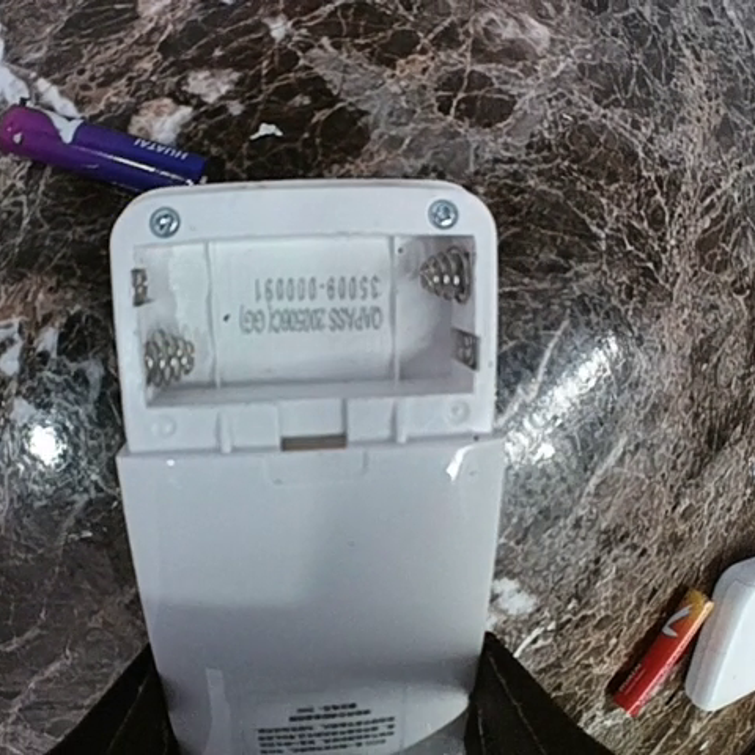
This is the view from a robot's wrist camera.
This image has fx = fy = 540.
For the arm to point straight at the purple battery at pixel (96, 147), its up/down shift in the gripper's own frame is 0.090 metres up.
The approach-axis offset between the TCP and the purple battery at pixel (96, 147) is 0.036 metres.
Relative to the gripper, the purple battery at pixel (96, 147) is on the left.
